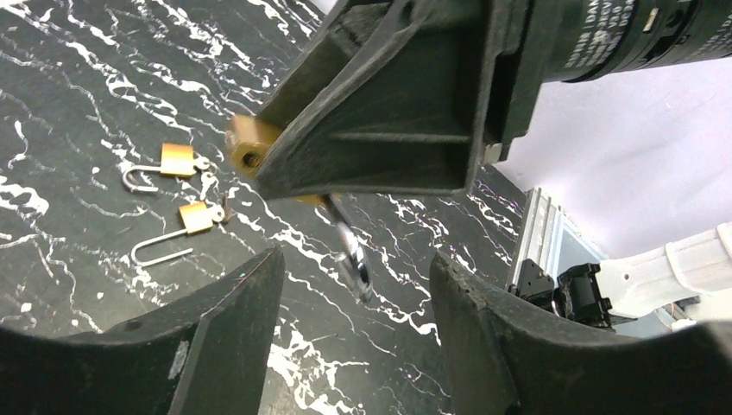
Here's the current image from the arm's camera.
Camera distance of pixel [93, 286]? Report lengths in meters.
0.324m.
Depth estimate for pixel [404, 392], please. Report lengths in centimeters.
42.5cm.
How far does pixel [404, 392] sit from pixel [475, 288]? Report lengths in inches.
14.8in.
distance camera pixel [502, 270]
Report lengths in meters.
0.600m.
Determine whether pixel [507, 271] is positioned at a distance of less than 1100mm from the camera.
Yep.
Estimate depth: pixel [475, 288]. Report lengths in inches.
3.9in.
